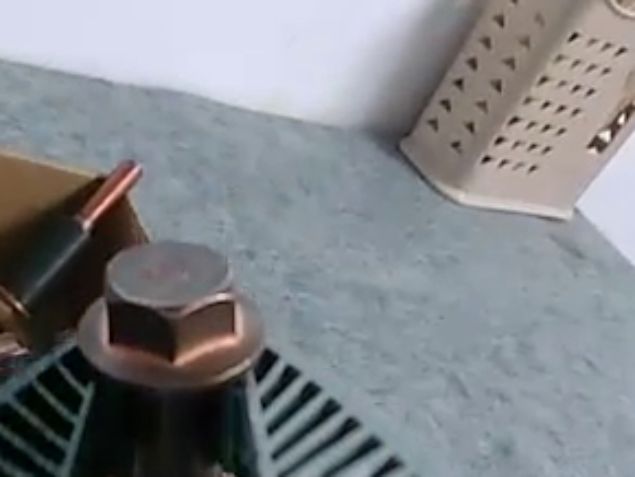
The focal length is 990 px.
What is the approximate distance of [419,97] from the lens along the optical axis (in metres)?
0.692

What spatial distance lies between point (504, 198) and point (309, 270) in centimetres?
23.5

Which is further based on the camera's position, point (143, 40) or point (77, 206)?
point (143, 40)

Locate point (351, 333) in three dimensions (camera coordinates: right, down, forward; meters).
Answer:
(0.015, 0.044, 0.468)

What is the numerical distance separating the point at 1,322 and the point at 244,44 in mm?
290

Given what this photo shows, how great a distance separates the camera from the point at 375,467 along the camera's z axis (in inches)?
3.94

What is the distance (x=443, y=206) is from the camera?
0.654m

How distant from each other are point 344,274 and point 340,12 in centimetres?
18.0

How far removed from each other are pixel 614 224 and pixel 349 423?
829 mm

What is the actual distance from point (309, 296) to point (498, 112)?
225mm

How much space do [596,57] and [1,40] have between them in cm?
36.3

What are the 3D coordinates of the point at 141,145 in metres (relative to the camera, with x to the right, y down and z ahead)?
(-0.093, -0.049, 0.512)

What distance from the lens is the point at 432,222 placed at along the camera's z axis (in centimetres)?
62.4

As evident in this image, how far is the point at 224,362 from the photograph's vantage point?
0.114 m

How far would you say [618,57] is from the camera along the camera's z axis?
64.2cm

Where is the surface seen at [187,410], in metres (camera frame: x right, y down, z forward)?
(-0.015, 0.020, 0.113)

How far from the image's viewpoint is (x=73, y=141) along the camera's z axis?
480 mm

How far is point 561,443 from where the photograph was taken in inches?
19.10

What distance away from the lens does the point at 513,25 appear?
0.627m
